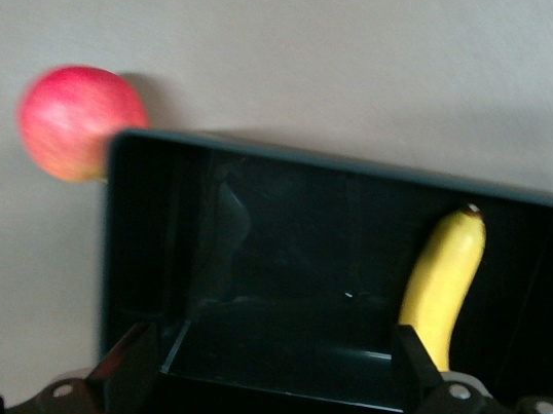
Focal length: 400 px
Where do I need to move, side to side and up and down, to be pointing at the apple? In mm, please. Left by 125mm / up by 107mm.
How far is the banana laterally from where the fingertips are? In mm, please. Right by 119mm.
How far past the fingertips, in the pointing direction, is the apple? In mm, please. ~82mm.
